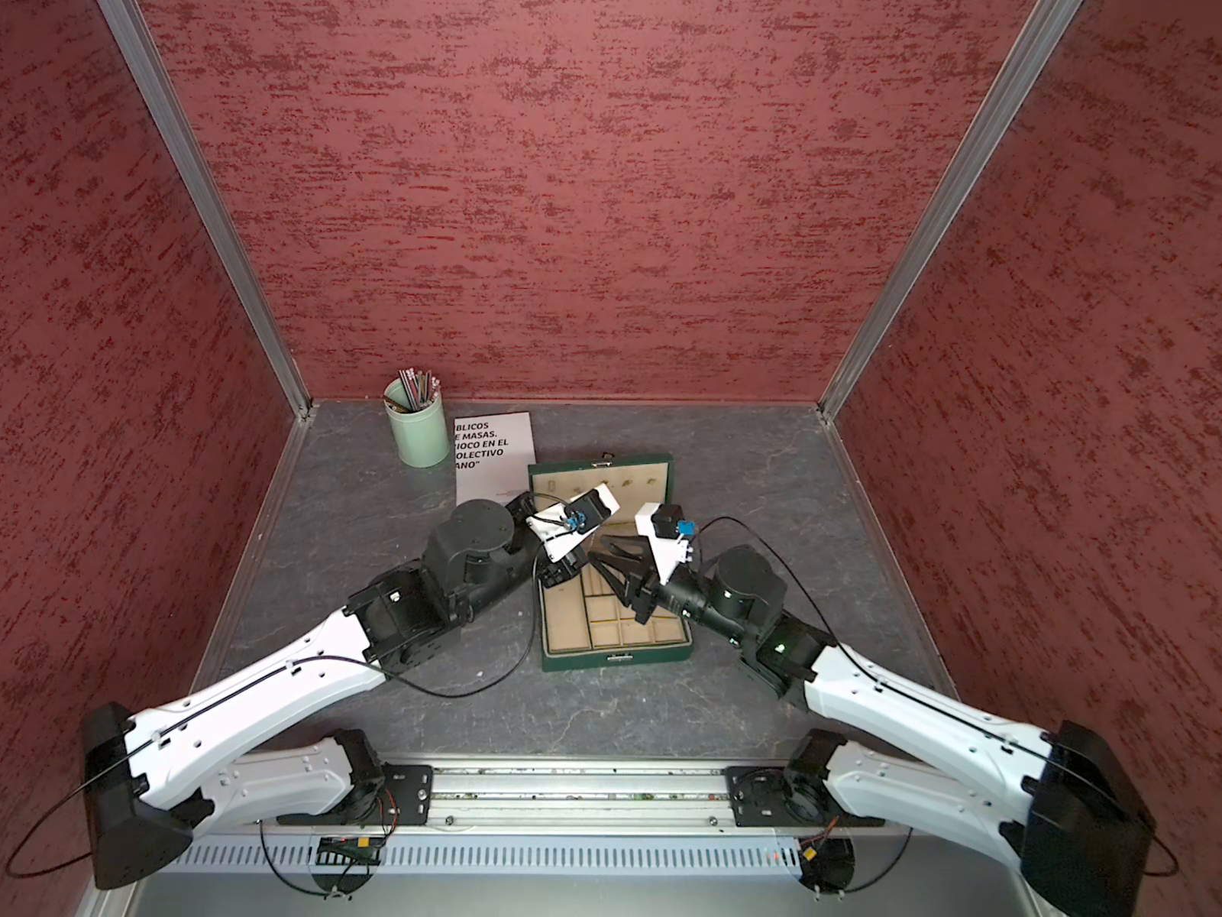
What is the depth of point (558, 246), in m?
0.97
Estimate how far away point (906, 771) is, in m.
0.58
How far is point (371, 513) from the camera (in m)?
1.05
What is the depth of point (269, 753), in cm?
56.7
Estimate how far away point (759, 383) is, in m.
1.23
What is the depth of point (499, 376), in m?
1.22
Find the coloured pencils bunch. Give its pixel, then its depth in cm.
(418, 389), 106.3 cm
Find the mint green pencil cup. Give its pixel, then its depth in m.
(421, 438), 1.087 m
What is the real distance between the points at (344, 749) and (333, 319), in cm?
78.1
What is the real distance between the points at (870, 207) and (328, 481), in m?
1.09
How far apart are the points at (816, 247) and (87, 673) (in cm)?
126.7
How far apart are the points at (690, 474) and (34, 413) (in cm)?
100.4
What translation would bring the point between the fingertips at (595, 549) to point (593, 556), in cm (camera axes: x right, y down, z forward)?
-0.5, 0.6, -2.1
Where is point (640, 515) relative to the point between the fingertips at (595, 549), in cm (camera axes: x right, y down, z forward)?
4.3, -5.4, -8.8
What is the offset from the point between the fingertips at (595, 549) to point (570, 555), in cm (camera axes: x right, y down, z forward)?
-4.0, -1.9, -15.5
